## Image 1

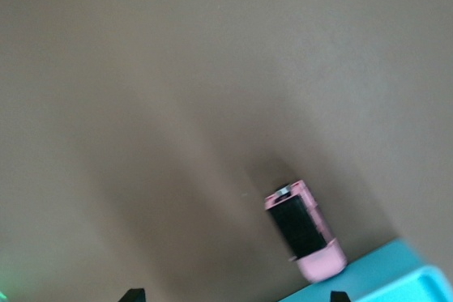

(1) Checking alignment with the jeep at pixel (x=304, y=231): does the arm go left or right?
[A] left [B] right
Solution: B
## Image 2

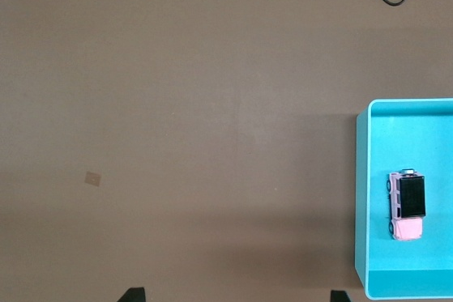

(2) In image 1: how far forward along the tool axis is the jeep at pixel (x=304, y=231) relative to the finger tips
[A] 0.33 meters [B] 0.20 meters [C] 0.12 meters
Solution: B
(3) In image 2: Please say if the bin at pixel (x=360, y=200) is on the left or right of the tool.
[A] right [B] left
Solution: A
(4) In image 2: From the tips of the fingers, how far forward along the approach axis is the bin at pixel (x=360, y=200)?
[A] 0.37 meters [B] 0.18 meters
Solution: A
